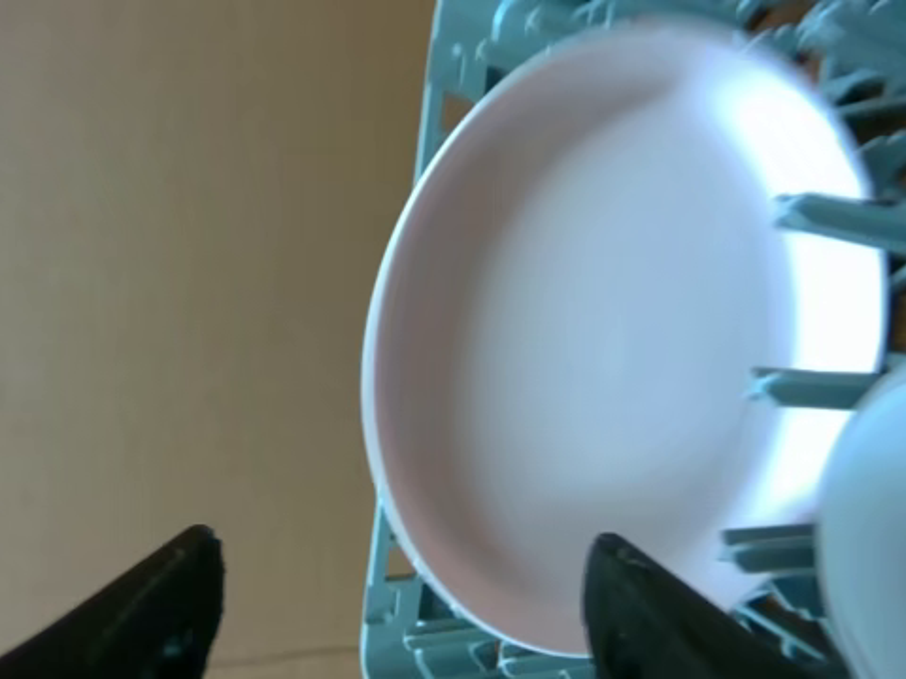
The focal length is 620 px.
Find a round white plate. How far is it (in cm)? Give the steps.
Location: (599, 283)
Edges: (486, 626), (747, 51)
Apparent size = √((747 - 486)² + (626 - 51)²) = 631 px
Physical size ≈ 21.3 cm
Distance = focal length × physical size / apparent size = 620 × 21.3 / 631 = 20.9 cm
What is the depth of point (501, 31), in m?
0.393
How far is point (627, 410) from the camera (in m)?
0.227
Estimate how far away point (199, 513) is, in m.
0.486
